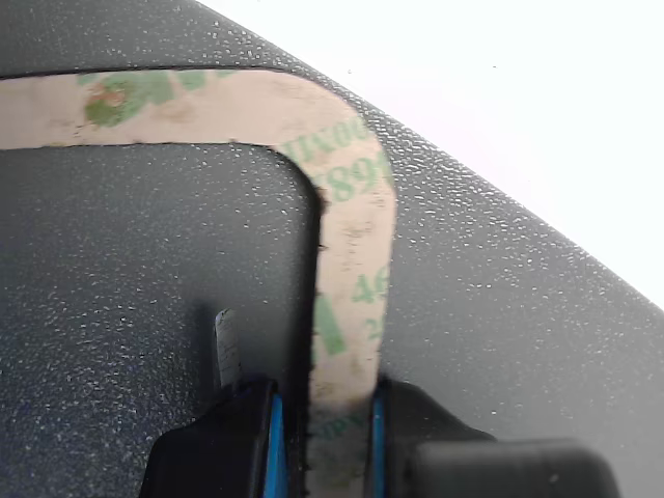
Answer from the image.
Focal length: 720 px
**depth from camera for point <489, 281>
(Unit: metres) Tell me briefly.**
From the viewpoint of this photo, point <489, 281> is 0.120 m away.

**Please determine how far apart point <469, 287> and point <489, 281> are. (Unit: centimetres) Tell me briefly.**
Between point <469, 287> and point <489, 281>, the distance is 0.4 cm.

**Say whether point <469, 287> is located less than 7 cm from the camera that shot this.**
No.

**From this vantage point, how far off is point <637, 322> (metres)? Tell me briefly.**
Point <637, 322> sits 0.128 m from the camera.

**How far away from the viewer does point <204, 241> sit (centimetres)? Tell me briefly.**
In camera coordinates, point <204, 241> has a depth of 11.0 cm.

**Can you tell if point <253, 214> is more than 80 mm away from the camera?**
Yes.

